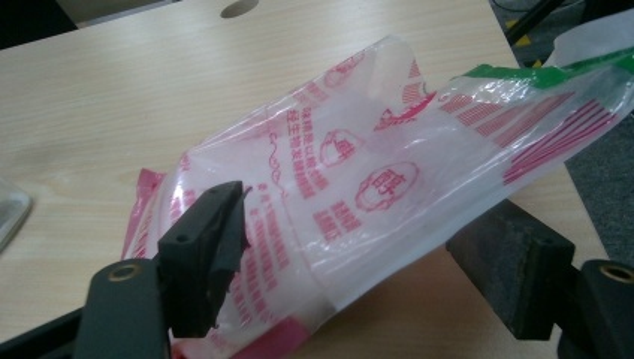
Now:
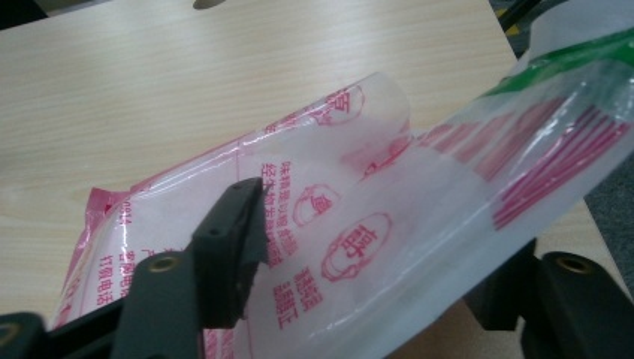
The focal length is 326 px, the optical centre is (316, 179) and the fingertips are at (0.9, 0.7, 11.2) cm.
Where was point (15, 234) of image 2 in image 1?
[71, 210]
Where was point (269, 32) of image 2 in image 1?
[292, 37]
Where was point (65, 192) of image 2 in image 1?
[111, 175]
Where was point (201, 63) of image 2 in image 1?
[230, 65]
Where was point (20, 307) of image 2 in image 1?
[80, 267]
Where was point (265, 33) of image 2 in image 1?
[288, 38]
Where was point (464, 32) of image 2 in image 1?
[469, 36]
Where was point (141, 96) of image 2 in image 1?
[175, 94]
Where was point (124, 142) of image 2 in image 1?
[163, 133]
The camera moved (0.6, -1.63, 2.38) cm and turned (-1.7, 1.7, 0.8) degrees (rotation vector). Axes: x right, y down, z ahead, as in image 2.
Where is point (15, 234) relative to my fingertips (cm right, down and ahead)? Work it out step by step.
Match in image 1: (71, 210)
Lens distortion: small
Without the rotation = (71, 210) rotated by (1.7, -1.7, -0.8) degrees = (57, 204)
Parallax in x = 57 - 15 = 42 px
Pixels from centre = 57 - 316 = -259 px
Depth = (focal length * move right - pixels from centre * move ahead) / parallax = (326 * 0.6 - (-259) * 2.38) / 42 = (195.6 - (-616.42)) / 42 = 812.02 / 42 = 19.3 cm
Right of the camera ≈ -18.0 cm
Down from the camera ≈ 3.3 cm
Offset = (right, down, depth) - fingertips = (-18.0, 3.3, 19.3) - (0.9, 0.7, 11.2) = (-18.9, 2.6, 8.1) cm
If I closed now, would that point be between the fingertips? no
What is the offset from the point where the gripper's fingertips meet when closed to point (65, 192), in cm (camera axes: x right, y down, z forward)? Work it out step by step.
Match in image 1: (111, 175)
Lens distortion: small
Without the rotation = (111, 175) rotated by (1.7, -1.7, -0.8) degrees = (97, 168)
Parallax in x = 97 - 65 = 32 px
Pixels from centre = 97 - 316 = -219 px
Depth = (focal length * move right - pixels from centre * move ahead) / parallax = (326 * 0.6 - (-219) * 2.38) / 32 = (195.6 - (-521.22)) / 32 = 716.82 / 32 = 22.4 cm
Right of the camera ≈ -17.4 cm
Down from the camera ≈ 0.9 cm
Offset = (right, down, depth) - fingertips = (-17.4, 0.9, 22.4) - (0.9, 0.7, 11.2) = (-18.3, 0.2, 11.2) cm
If I closed now, would that point be between the fingertips? no
